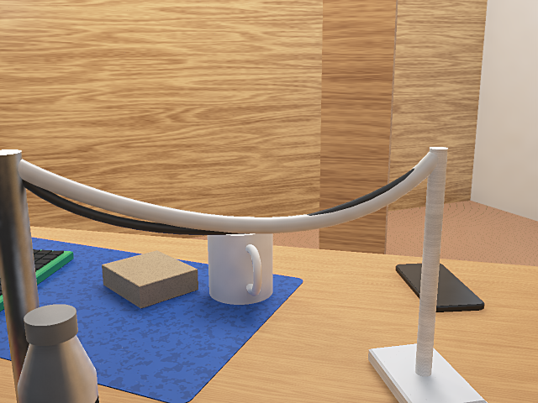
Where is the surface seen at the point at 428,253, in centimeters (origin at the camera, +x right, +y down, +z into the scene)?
(13.7, 4.4, 48.2)

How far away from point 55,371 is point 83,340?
0.946 ft

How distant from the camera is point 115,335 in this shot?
619 mm

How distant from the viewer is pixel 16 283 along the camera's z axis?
1.347 ft

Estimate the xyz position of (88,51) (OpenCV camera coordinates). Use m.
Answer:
(-0.937, -0.780, 2.922)

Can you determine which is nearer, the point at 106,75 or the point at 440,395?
the point at 440,395

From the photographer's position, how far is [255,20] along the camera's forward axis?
324.3cm

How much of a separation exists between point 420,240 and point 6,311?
309.4 cm

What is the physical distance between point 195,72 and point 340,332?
8.978 feet

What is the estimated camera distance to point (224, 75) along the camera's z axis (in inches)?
127.73

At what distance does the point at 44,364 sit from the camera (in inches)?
13.11

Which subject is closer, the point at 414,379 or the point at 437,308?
the point at 414,379

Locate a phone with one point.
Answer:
(448, 289)

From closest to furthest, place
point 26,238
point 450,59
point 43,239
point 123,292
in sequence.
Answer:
point 26,238
point 123,292
point 43,239
point 450,59

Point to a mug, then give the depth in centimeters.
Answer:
(238, 268), 68.1 centimeters

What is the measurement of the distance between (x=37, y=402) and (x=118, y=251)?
1.859ft

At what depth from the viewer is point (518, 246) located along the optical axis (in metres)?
3.20

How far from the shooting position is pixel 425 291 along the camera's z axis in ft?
1.61

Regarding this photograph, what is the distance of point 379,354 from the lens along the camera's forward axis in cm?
54.8
